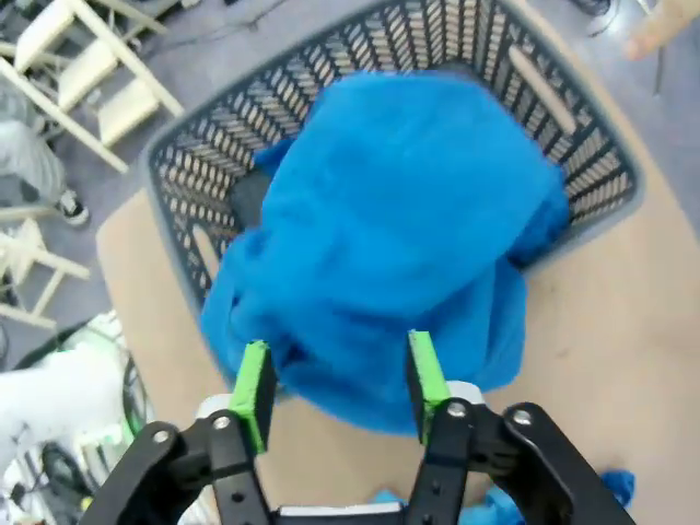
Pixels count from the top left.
How far does the surface at (586, 176) lie from the point of view of this shot?
[A] 54.2 cm
[B] 25.5 cm
Answer: [B] 25.5 cm
Find the distance between the grey basket @ (481, 49) and the camera.
[A] 15.7 cm
[B] 29.5 cm
[C] 8.3 cm
Answer: [B] 29.5 cm
Along the viewing direction, how far away is the surface at (264, 300)?
[A] 16.6 cm
[B] 86.9 cm
[C] 28.9 cm
[D] 50.1 cm
Answer: [A] 16.6 cm
From this vantage point, how far off is the surface at (85, 488)?
[A] 118.0 cm
[B] 14.7 cm
[C] 58.9 cm
[D] 29.4 cm
Answer: [C] 58.9 cm
depth of the surface at (50, 386) relative to the surface at (503, 32), how much more
[A] 10.5 cm
[B] 20.6 cm
[C] 40.5 cm
[D] 79.7 cm
Answer: [B] 20.6 cm
Camera-to-surface at (83, 112) range?
[A] 330.9 cm
[B] 164.9 cm
Answer: [B] 164.9 cm
The surface at (50, 386) to the grey basket @ (481, 49), how far?
[A] 41.8 cm
[B] 67.7 cm
Answer: [B] 67.7 cm
